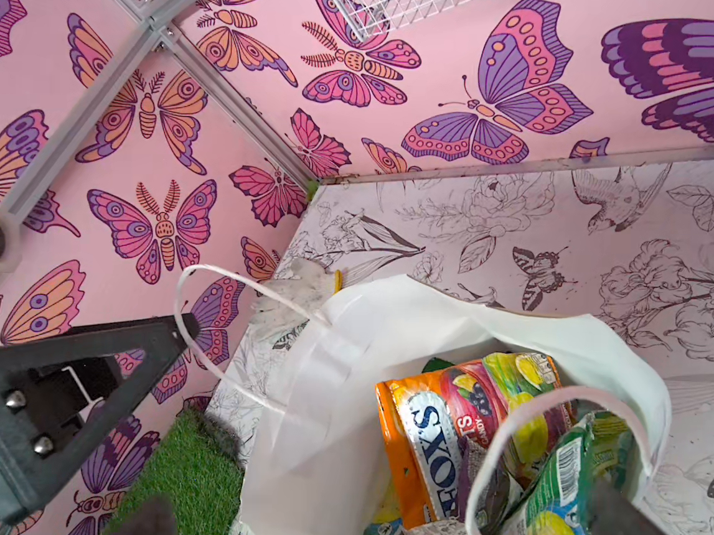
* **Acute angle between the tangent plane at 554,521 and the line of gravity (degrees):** 62 degrees
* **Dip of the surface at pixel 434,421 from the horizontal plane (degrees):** 39 degrees
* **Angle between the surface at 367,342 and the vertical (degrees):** 4 degrees
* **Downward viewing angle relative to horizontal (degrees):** 40 degrees
